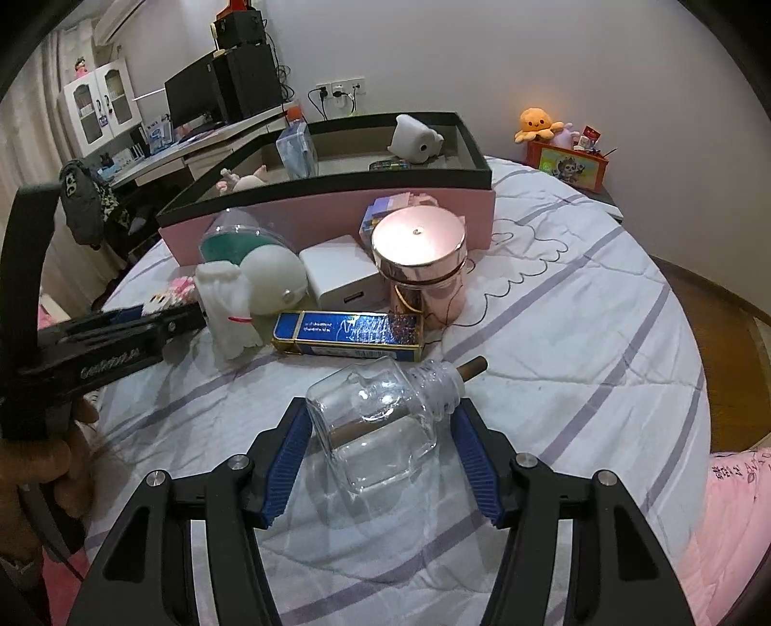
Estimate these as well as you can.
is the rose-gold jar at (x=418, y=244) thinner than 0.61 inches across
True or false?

false

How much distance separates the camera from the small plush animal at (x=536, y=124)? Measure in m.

approximately 0.800 meters

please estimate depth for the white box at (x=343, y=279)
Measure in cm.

approximately 16.2 centimeters

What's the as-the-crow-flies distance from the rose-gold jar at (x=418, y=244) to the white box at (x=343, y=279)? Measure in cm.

approximately 5.2 centimeters

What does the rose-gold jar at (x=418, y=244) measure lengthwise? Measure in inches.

approximately 2.2 inches

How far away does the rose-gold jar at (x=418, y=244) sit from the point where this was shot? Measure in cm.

approximately 12.7 centimeters

